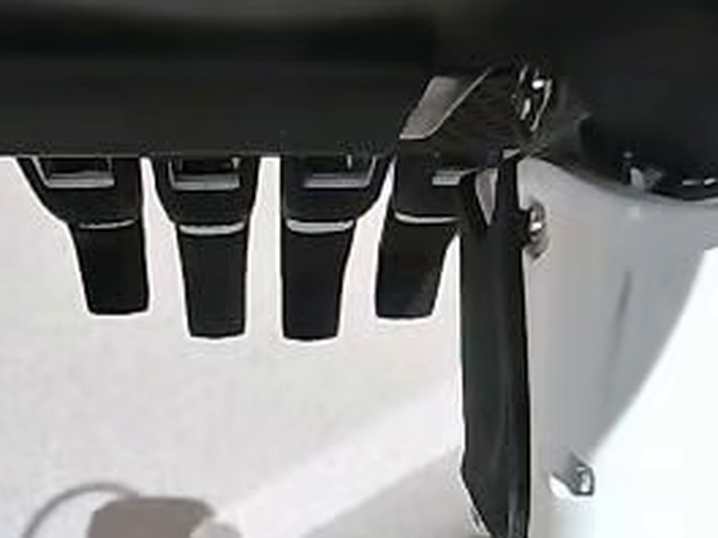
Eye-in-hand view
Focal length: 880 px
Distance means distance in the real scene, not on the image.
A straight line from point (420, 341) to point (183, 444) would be 177 mm long.
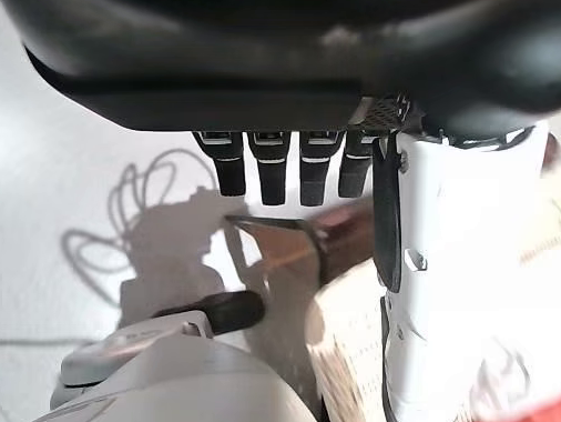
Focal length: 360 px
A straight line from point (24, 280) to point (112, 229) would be 137 mm long.
